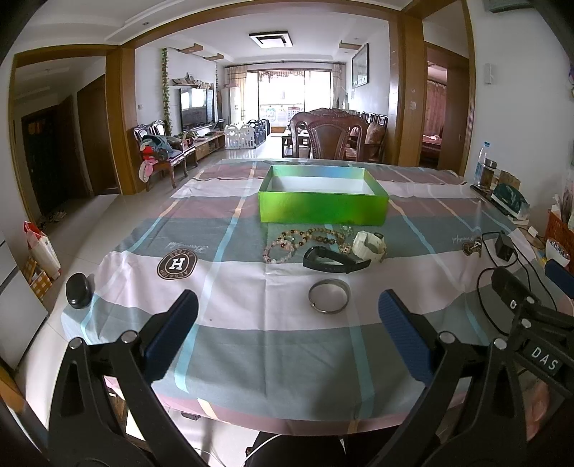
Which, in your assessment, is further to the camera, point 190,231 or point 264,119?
point 264,119

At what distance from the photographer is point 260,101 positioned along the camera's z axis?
209.75 inches

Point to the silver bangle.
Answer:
(329, 296)

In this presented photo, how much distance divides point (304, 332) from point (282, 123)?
6.15m

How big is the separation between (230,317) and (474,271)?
1.493ft

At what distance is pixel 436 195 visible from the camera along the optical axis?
0.63m

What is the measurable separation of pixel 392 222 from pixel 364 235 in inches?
6.36

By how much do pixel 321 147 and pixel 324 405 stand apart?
1229mm

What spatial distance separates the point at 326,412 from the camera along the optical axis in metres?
0.16

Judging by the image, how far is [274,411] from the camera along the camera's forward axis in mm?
166

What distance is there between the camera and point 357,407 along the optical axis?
0.537ft

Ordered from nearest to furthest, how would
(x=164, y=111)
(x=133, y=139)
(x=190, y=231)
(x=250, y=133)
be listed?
(x=190, y=231)
(x=133, y=139)
(x=164, y=111)
(x=250, y=133)

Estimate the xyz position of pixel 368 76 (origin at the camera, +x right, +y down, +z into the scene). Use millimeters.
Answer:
(1438, -2666, 3033)

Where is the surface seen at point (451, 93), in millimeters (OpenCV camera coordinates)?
(2508, -2053, 2175)

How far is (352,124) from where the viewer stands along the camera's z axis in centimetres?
113.3

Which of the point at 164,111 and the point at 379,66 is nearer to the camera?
the point at 379,66

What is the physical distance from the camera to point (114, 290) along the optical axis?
28.3 centimetres

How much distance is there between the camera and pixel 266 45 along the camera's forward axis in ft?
11.63
